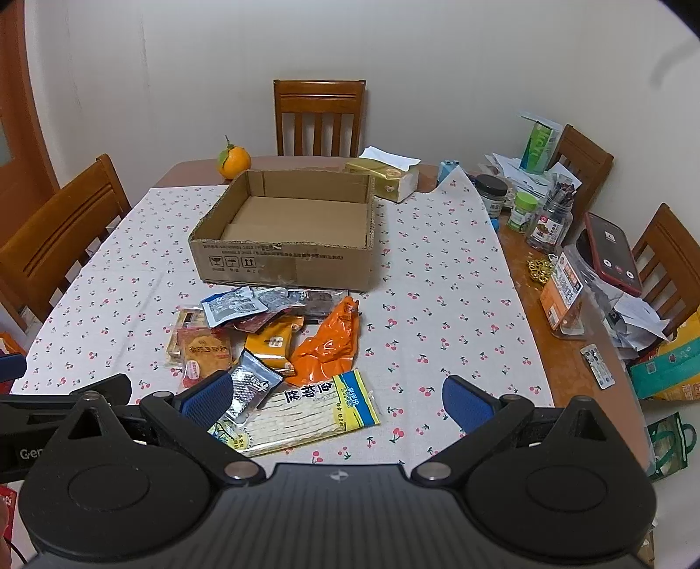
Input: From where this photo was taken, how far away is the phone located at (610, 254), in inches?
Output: Roughly 12.0 in
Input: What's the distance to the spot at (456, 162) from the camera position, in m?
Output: Roughly 0.638 m
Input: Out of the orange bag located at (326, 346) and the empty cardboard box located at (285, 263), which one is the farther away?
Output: The empty cardboard box
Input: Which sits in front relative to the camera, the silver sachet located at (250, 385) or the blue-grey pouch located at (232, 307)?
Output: The silver sachet
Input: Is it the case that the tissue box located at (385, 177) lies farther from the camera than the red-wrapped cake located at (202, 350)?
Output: Yes
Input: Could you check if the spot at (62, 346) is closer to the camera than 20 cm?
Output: No
